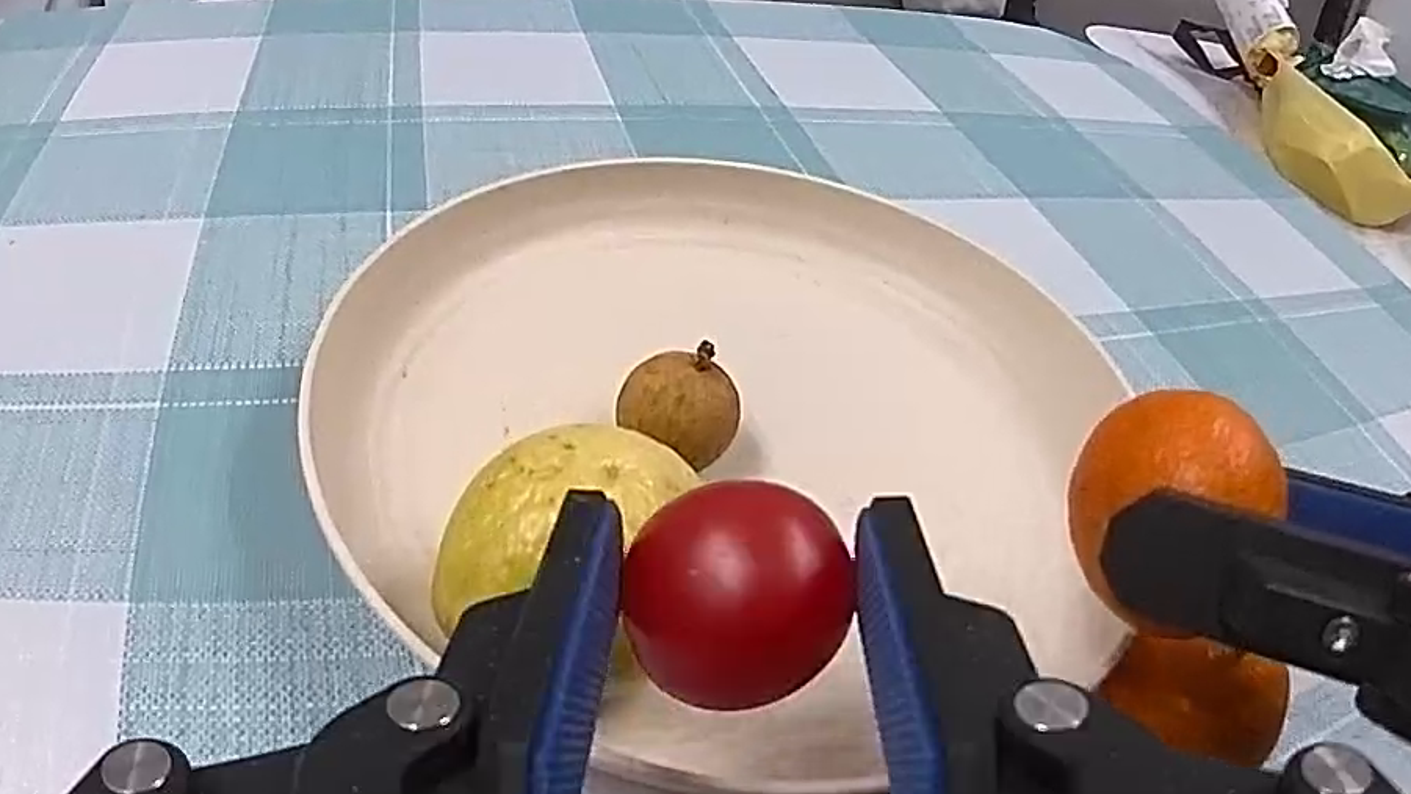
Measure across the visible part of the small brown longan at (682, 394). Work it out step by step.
True size ~ 2.6 cm
Edges: (636, 367), (738, 427)
Apparent size = sqrt((738 - 636)**2 + (427 - 367)**2) = 118 px
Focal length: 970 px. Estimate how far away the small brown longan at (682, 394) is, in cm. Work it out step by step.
Depth = focal length * true size / apparent size = 970 * 2.6 / 118 = 21.4 cm
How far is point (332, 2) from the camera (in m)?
0.425
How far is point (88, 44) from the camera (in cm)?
35.6
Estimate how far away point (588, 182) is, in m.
0.278
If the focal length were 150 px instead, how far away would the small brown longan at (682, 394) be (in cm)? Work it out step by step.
Depth = focal length * true size / apparent size = 150 * 2.6 / 118 = 3.3 cm
